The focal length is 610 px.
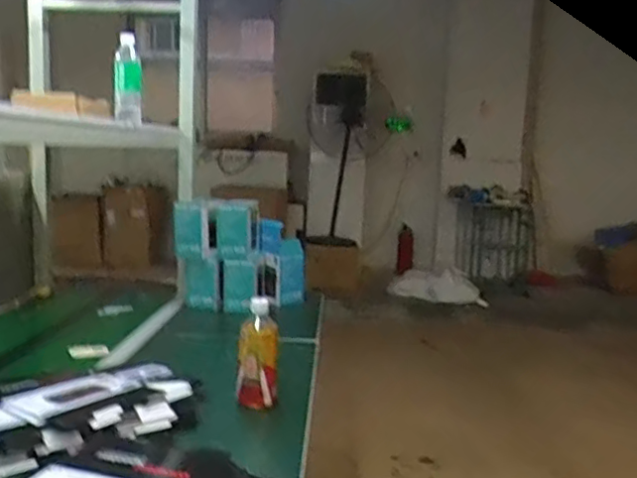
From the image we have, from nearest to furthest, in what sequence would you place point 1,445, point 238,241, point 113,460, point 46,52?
1. point 113,460
2. point 1,445
3. point 238,241
4. point 46,52

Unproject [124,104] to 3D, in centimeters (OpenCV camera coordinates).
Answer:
(-52.6, -36.5, 166.6)

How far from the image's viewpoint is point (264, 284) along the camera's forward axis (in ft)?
6.301

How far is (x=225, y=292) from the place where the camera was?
5.909 feet

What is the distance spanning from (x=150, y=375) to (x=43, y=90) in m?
1.259

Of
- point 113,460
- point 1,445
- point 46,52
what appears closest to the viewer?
point 113,460

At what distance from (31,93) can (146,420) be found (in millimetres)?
1390

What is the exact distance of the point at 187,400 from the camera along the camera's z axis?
103.8cm

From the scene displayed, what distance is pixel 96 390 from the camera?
105.0 cm

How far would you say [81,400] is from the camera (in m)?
1.001

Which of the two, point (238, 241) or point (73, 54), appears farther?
point (73, 54)

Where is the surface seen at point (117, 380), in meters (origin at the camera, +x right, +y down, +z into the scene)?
(-0.365, 0.257, 1.115)

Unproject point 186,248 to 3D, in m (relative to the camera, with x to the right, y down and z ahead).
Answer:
(-0.387, 0.028, 1.794)

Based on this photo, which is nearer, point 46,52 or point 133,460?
point 133,460

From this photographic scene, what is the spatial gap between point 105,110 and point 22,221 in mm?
454

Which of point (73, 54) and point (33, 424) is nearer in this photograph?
point (33, 424)

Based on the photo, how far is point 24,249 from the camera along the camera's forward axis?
2.025 metres

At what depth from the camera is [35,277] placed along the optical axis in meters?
2.056

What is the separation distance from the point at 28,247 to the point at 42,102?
18.69 inches

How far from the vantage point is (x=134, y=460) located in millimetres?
793

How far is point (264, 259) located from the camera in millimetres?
1914

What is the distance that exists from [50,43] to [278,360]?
1.466m

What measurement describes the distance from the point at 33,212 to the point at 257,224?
76.0cm
